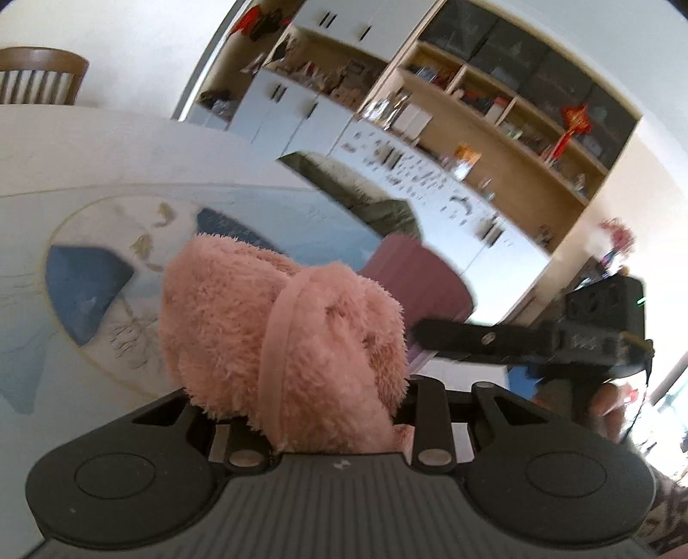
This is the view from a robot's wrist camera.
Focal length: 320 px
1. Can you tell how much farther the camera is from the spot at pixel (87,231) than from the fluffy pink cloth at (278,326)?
~4.9 inches
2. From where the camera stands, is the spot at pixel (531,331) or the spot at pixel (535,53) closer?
the spot at pixel (531,331)
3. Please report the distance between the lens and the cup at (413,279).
~6.7 inches
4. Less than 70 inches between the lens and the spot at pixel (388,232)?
yes
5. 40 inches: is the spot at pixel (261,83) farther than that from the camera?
yes
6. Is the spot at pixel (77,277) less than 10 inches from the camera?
yes
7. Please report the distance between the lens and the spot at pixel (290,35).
~80.4 inches
